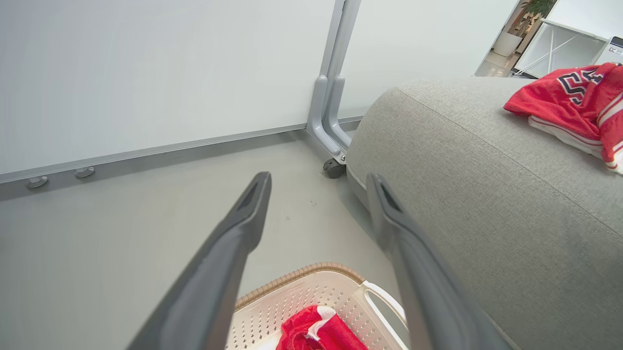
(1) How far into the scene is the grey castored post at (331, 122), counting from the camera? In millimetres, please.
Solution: The depth is 756 mm.
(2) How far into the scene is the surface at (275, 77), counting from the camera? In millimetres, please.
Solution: The depth is 596 mm.
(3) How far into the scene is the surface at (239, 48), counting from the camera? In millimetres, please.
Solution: The depth is 504 mm.
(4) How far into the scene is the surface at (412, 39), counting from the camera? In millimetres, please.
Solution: The depth is 773 mm.
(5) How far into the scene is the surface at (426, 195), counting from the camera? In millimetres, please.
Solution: The depth is 406 mm.
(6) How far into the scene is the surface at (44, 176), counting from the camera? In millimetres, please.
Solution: The depth is 488 mm.
